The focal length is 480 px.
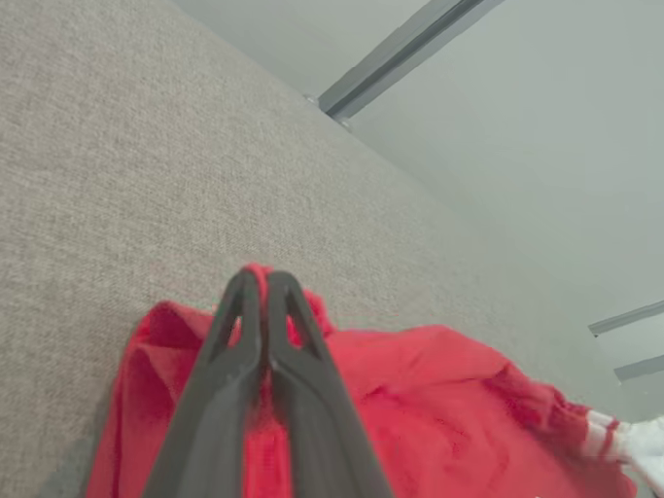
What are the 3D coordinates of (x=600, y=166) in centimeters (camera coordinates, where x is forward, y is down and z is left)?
(89.1, -14.5, -47.0)

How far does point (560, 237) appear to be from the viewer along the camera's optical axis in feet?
3.407

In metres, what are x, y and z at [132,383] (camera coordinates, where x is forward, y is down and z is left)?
(0.120, 0.036, 0.052)

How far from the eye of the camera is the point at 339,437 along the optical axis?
67 millimetres

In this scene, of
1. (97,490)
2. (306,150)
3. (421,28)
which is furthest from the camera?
(421,28)

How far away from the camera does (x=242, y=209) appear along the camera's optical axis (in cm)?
20.3

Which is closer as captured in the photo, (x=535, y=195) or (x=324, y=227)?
(x=324, y=227)

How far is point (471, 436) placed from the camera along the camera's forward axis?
9.20 inches

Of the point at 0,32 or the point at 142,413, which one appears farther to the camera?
the point at 0,32

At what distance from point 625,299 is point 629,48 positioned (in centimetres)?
73.2

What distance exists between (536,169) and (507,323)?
1.844ft

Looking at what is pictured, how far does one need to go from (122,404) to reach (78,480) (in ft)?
0.066

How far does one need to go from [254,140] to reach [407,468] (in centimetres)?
16.6

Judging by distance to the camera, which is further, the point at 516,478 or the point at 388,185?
the point at 388,185

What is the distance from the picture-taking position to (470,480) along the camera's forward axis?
217 millimetres

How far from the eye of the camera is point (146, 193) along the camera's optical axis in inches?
6.46

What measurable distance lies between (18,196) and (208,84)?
13.6cm

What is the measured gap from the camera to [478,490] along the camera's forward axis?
0.217 meters

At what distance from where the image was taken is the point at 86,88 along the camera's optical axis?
16.8 cm

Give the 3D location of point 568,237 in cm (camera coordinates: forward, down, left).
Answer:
(104.1, -2.3, -48.5)

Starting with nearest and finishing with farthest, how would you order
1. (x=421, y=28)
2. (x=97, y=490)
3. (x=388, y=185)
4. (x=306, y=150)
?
(x=97, y=490) < (x=306, y=150) < (x=388, y=185) < (x=421, y=28)

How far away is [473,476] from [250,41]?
1.867 ft

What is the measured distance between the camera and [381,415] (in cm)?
20.1
